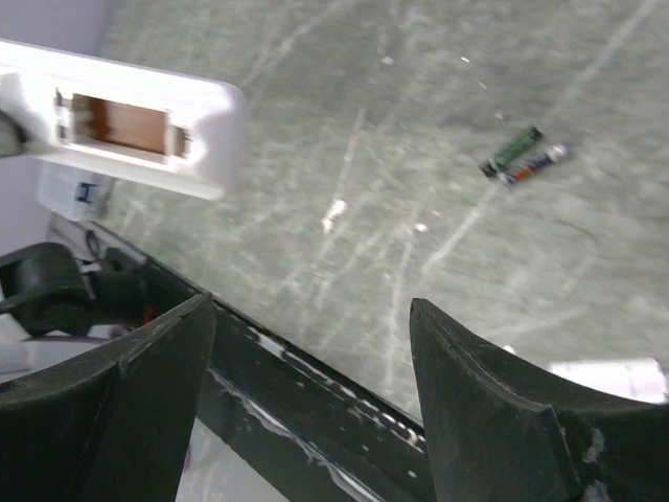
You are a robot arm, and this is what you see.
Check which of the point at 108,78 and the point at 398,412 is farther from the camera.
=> the point at 398,412
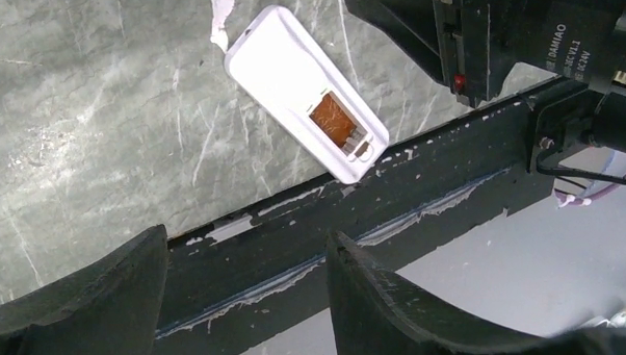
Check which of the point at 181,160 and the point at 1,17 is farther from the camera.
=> the point at 181,160
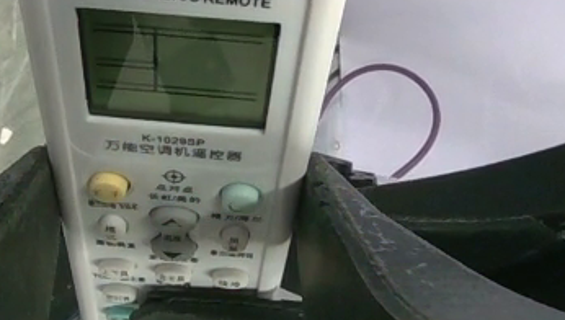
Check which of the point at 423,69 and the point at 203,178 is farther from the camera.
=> the point at 423,69
